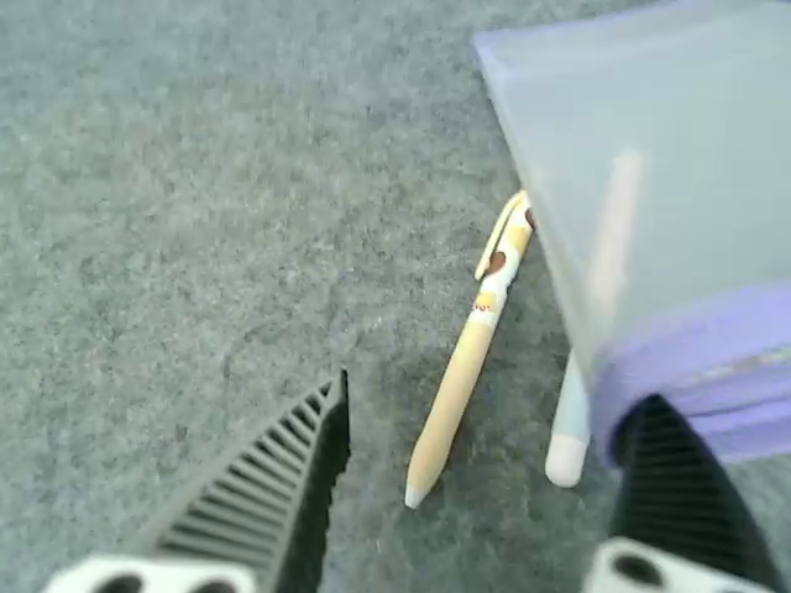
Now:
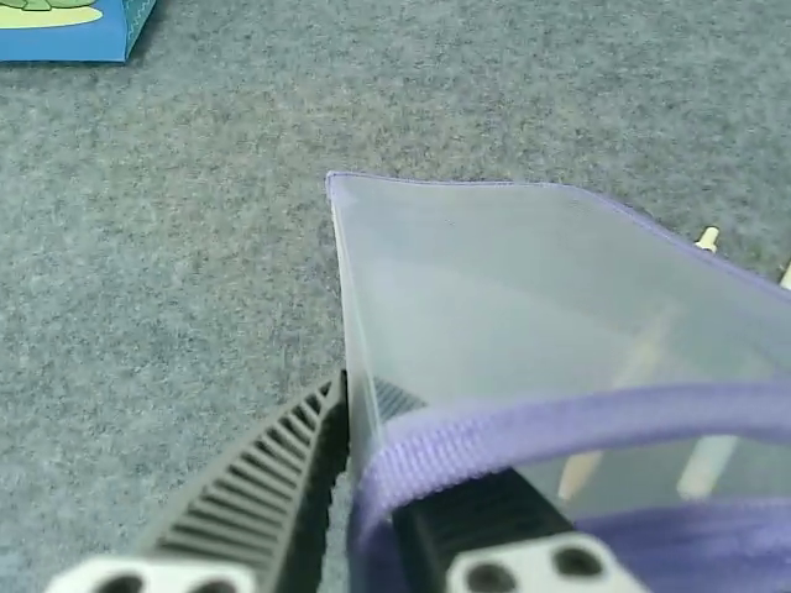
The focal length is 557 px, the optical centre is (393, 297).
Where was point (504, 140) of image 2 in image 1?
[291, 130]
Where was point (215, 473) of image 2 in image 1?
on the gripper
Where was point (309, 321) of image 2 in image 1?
[78, 383]
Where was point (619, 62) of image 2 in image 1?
[399, 34]
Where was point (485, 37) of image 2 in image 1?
[254, 32]
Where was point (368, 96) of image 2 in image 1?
[129, 111]
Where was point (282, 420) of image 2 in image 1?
on the gripper
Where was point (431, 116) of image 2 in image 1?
[205, 120]
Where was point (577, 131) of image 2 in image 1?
[368, 108]
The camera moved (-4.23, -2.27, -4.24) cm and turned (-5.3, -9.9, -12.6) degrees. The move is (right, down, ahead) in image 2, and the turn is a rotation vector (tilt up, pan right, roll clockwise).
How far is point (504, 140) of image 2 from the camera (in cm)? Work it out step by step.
Match in image 1: (291, 130)
Lens distortion: small
Corrected for the turn = (291, 130) rotated by (5.3, 9.9, 12.6) degrees = (431, 66)
Shift in y = 66 - 140 = -74 px
Pixels from centre = 66 - 297 = -231 px
Depth = (focal length * move down - pixels from centre * move ahead) / shift = (557 * (-2.27) - (-231) * (-4.24)) / (-74) = (-1264.39 - 979.44) / (-74) = -2243.83 / (-74) = 30.3 cm
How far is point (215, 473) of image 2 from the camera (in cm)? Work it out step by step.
Match in image 1: it moves with the camera, so can't triangulate
Estimated depth: about 9.2 cm
